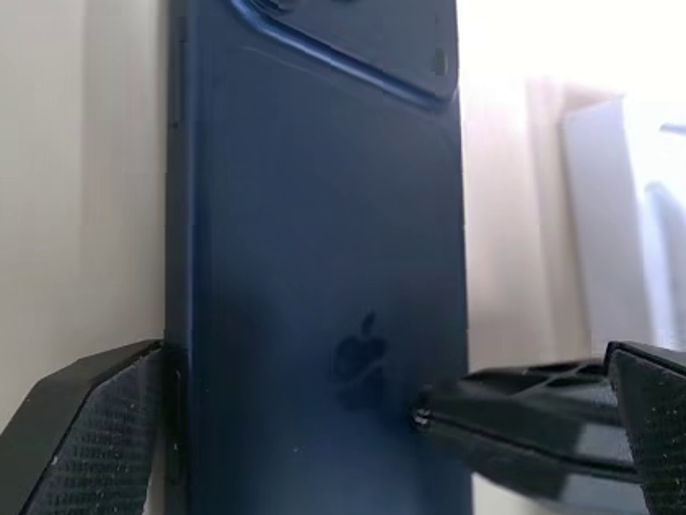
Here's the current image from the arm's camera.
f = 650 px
Seen from the camera, pixel (x=188, y=5) lies at a depth of 10.3 centimetres.
Pixel (x=241, y=83) and pixel (x=502, y=211) differ in depth, and the closer of them is pixel (x=241, y=83).
Comparing pixel (x=149, y=121) with pixel (x=584, y=330), the object at greater depth is pixel (x=584, y=330).
Judging by eye, the phone located at (x=313, y=321) is 11.1 centimetres from the camera.
